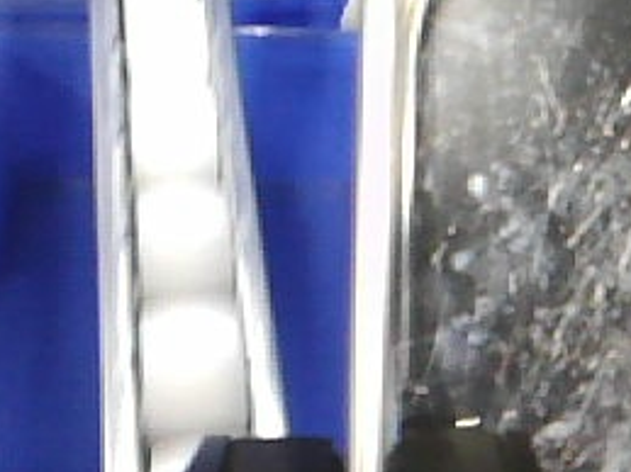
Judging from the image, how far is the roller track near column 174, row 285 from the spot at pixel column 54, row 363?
about 0.61 metres
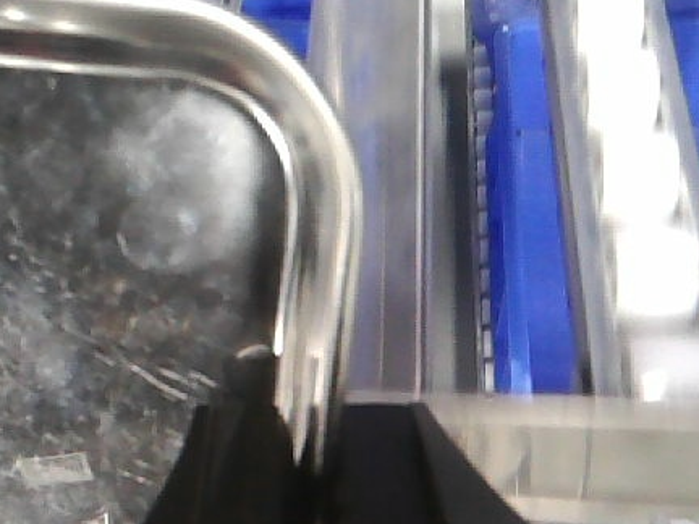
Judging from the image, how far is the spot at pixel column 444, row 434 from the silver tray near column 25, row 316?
about 0.09 metres
